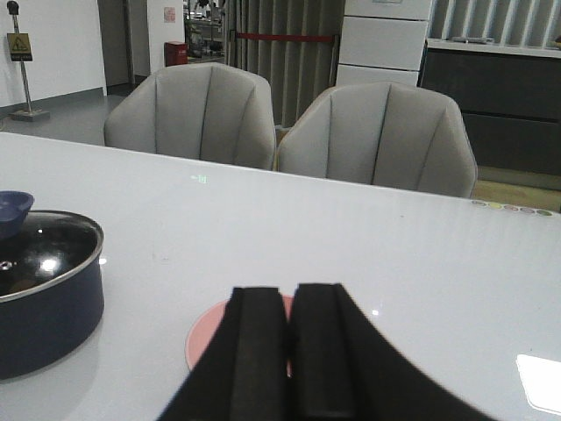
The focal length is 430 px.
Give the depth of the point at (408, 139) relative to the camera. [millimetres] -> 1114 millimetres
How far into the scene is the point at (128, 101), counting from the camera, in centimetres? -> 120.3 centimetres
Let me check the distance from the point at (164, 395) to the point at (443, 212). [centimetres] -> 58.1 centimetres
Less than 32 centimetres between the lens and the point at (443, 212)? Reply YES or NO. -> NO
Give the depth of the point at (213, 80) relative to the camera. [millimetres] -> 1244 millimetres
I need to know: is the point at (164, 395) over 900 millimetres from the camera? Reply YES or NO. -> NO
